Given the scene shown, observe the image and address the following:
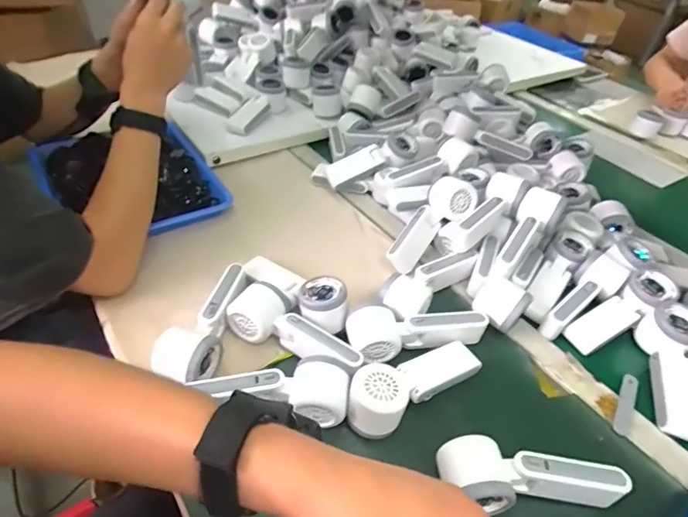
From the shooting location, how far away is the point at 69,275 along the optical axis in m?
0.502

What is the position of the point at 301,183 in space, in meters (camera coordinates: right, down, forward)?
(-0.092, -0.164, 0.968)

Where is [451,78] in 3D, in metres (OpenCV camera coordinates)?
(0.251, -0.421, 1.034)

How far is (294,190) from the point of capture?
972 mm

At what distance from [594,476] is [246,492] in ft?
1.085

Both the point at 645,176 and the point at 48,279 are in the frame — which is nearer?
the point at 48,279

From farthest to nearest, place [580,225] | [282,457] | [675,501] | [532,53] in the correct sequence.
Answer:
[532,53] > [580,225] > [675,501] > [282,457]

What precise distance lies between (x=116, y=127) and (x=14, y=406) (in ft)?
1.486

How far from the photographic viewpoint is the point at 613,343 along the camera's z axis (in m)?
0.598

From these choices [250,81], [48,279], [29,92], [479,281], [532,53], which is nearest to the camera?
[48,279]

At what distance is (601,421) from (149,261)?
27.48 inches

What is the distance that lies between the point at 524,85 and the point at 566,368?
3.296 feet

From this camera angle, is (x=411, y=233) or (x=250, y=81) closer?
(x=411, y=233)

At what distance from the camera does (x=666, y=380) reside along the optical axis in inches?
19.99

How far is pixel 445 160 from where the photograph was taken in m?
0.740

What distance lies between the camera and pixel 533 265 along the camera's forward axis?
0.622 meters

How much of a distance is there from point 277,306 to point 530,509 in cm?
33.2

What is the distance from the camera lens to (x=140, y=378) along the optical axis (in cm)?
27.0

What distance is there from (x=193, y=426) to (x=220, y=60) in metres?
1.141

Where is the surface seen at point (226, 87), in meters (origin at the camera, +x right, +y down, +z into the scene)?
(-0.276, -0.401, 1.035)

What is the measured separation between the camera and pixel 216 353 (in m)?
0.495

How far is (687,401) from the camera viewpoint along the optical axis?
0.492 meters

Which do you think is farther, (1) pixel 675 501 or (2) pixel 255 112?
(2) pixel 255 112
